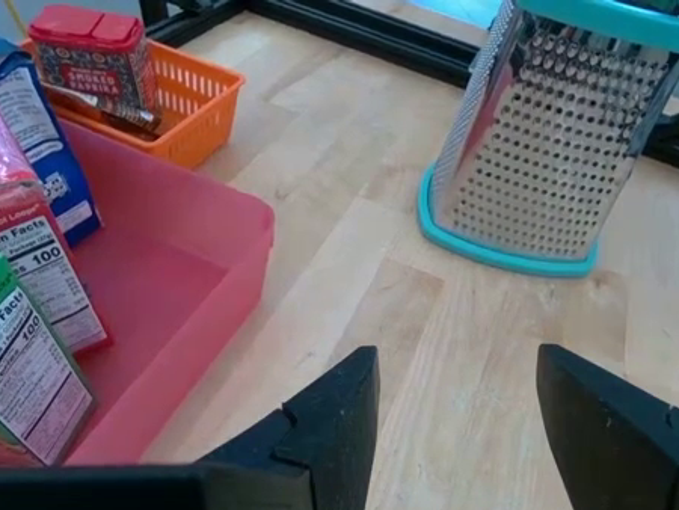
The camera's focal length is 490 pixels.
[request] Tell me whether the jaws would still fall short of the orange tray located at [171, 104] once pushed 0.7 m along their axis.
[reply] nope
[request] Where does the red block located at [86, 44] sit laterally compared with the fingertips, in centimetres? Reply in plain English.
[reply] Relative to the jaws, the side-to-side position of the red block located at [86, 44] is 23.0 cm left.
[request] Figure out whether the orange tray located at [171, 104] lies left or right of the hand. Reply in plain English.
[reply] Compared with the jaws, the orange tray located at [171, 104] is off to the left.
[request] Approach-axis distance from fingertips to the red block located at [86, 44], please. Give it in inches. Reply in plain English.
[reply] The approach depth from the fingertips to the red block located at [86, 44] is about 10.4 in.
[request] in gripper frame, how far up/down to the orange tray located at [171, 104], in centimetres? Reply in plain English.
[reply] The up/down move of the end effector in its own frame that lines it up with the orange tray located at [171, 104] is 5.2 cm up.
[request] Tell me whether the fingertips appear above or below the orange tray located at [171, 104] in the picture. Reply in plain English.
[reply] In the picture, the fingertips are below the orange tray located at [171, 104].
